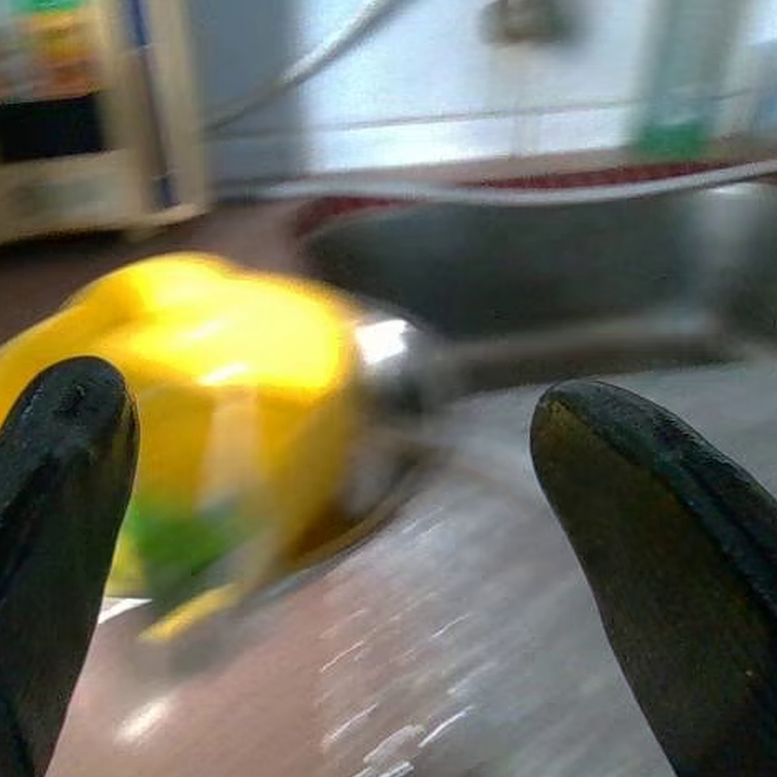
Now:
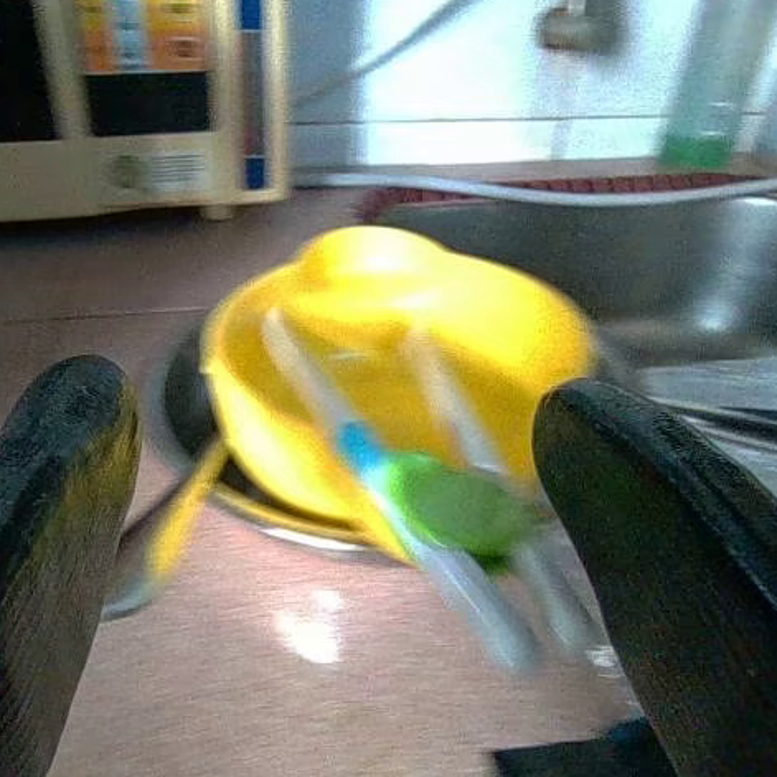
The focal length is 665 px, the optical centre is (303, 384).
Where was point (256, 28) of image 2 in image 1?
[152, 46]
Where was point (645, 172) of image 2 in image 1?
[609, 165]
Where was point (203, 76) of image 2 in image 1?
[96, 99]
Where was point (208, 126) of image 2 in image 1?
[107, 149]
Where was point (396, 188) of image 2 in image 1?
[330, 198]
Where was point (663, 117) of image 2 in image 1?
[636, 103]
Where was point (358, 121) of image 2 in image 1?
[301, 129]
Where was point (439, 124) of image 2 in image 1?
[389, 127]
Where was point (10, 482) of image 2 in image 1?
on the gripper
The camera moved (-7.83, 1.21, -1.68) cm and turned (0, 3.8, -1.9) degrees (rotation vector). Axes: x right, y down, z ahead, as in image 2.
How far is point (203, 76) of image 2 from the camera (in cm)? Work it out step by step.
In image 1: (96, 99)
Lens distortion: small
With the camera's turn undone = (96, 99) rotated by (0, -3.8, 1.9) degrees = (56, 85)
Disparity in x = 56 - 203 = -147 px
Pixels from centre = 56 - 303 = -247 px
Depth = (focal length * move right - pixels from centre * move ahead) / disparity = (665 * (-7.83) - (-247) * (-1.68)) / (-147) = (-5206.95 - 414.96) / (-147) = -5621.91 / (-147) = 38.2 cm
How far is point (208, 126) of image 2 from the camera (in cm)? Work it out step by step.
In image 1: (107, 149)
Lens distortion: small
With the camera's turn undone = (107, 149) rotated by (0, -3.8, 1.9) degrees = (66, 137)
Disparity in x = 66 - 208 = -142 px
Pixels from centre = 66 - 303 = -237 px
Depth = (focal length * move right - pixels from centre * move ahead) / disparity = (665 * (-7.83) - (-237) * (-1.68)) / (-142) = (-5206.95 - 398.16) / (-142) = -5605.11 / (-142) = 39.5 cm
